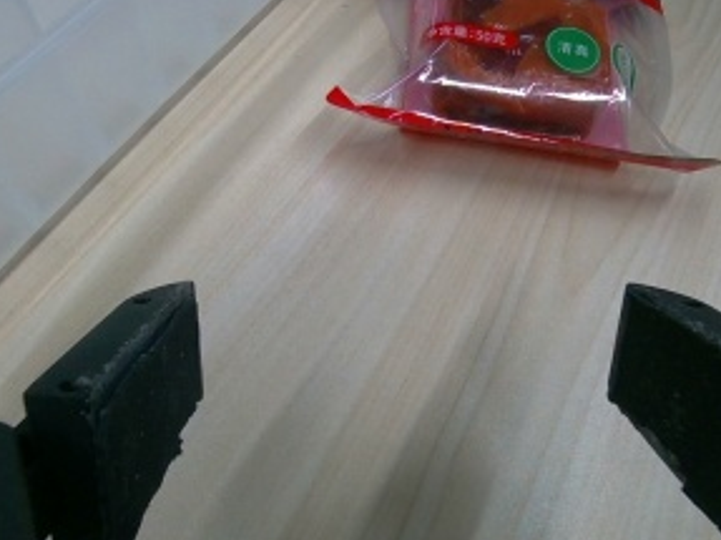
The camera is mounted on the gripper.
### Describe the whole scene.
A clear and red plastic packet with reddish-brown contents lies on a light wood-grain surface near the top of the view. Two black gripper fingers reach in from the left and right edges. A translucent whitish object, possibly a plastic bin, is in the upper left corner.

### Which of the surface at (616, 531) and the surface at (262, 217) is the camera farther from? Tell me briefly.
Farther: the surface at (262, 217)

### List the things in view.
packaged item, two black gripper fingers, wood-grain surface, translucent whitish object

### Would you say the red packet at (523, 64) or the surface at (202, 473) is farther from the camera? Tell me briefly.
Looks like the red packet at (523, 64).

### How far into the scene is the surface at (385, 18), counting from the camera in centimetres? Tell me briefly.
20 cm from the camera.

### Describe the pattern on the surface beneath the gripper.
It has a pale wood-grain pattern with fine streaks.

### Kindly provide the distance between the red packet at (523, 64) and the surface at (385, 18). Report lengths in centimetres. Tell me briefly.
Around 6 cm, point to point.

